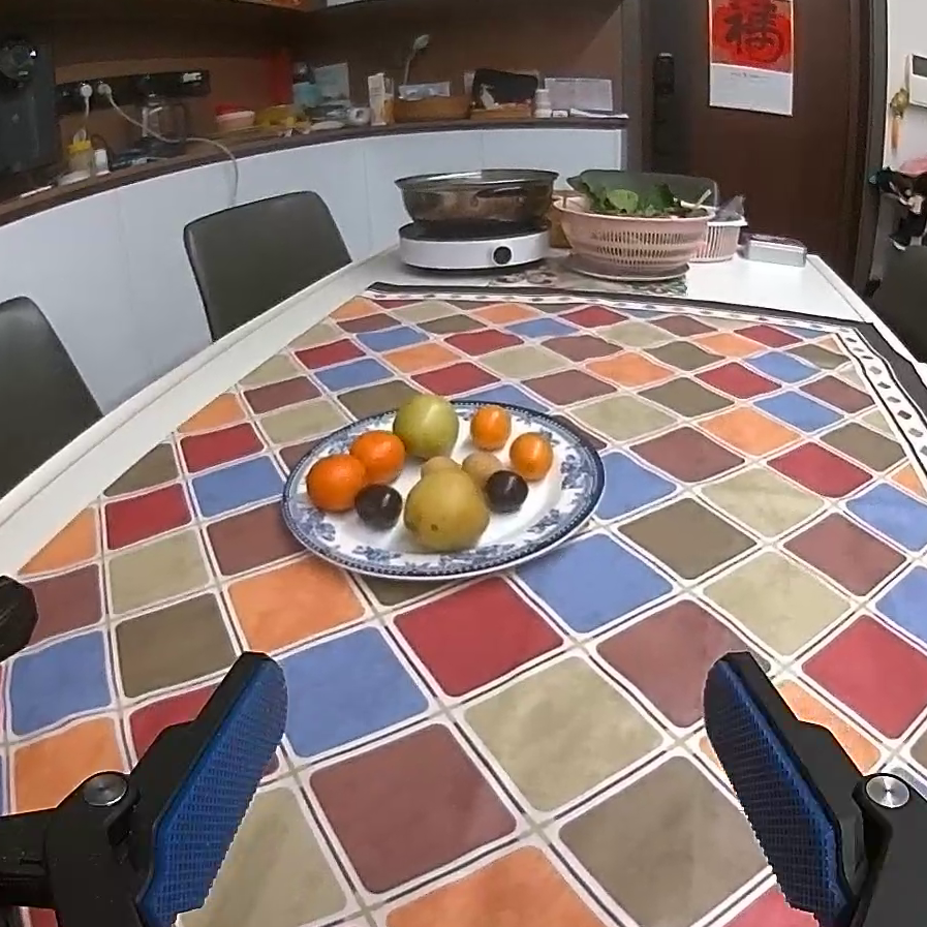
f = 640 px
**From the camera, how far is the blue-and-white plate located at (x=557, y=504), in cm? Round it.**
Roughly 41 centimeters from the viewpoint.

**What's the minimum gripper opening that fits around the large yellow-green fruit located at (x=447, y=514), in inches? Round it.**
2 inches or so.

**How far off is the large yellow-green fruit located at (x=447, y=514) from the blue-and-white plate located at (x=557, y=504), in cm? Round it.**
About 8 centimeters apart.

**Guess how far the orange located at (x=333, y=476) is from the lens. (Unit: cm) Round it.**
40 centimeters, roughly.

